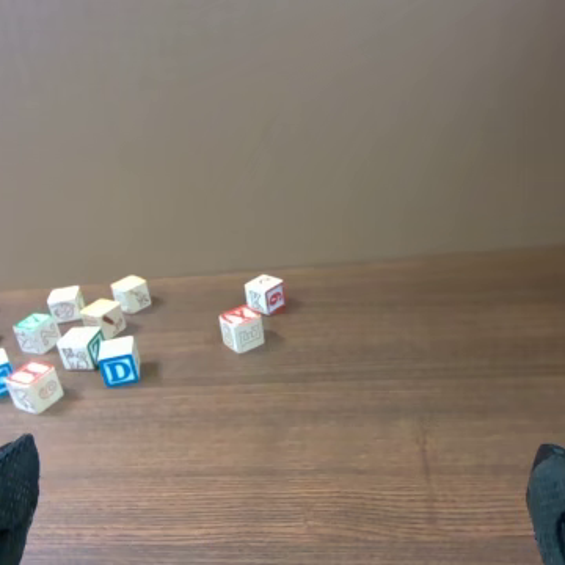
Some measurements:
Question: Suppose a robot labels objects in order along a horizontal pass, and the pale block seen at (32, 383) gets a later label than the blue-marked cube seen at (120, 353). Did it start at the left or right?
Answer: right

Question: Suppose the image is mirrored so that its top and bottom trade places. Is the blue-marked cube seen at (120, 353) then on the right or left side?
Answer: left

